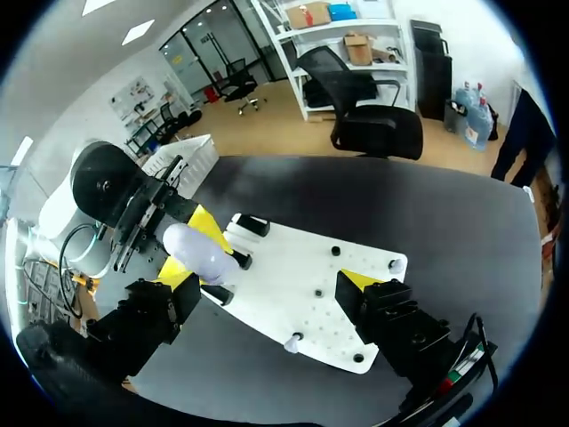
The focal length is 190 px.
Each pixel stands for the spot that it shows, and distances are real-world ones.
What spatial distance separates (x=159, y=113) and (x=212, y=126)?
5.660 feet

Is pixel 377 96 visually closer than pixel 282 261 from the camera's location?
No

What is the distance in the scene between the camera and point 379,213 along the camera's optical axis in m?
0.253

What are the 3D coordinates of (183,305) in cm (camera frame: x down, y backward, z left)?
(4.8, -7.6, 4.4)

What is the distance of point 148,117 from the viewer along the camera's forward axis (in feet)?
10.160

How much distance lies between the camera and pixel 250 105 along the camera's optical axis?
9.279ft

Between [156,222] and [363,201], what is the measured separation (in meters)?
0.282

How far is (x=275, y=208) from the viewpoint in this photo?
336 mm

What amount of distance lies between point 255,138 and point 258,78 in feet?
6.958

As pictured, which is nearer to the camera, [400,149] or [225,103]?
[400,149]

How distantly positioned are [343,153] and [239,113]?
1917mm

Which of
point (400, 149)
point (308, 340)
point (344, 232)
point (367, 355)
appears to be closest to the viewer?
point (367, 355)

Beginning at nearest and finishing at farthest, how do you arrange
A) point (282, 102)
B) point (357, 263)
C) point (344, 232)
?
point (357, 263) < point (344, 232) < point (282, 102)

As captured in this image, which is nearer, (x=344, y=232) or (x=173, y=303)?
(x=173, y=303)

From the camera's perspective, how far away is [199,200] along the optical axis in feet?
1.451

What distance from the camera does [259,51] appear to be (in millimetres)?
2596

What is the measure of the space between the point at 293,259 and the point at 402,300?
0.202 m

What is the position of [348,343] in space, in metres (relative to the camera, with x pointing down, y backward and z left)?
(0.159, -0.164, -0.086)

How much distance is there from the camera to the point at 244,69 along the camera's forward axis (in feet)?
7.179

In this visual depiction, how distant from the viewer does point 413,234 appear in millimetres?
211

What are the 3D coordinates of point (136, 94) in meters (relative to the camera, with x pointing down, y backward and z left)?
(-2.386, -2.638, 2.912)

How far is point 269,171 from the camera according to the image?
0.403 meters

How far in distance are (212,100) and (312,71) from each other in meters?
4.066
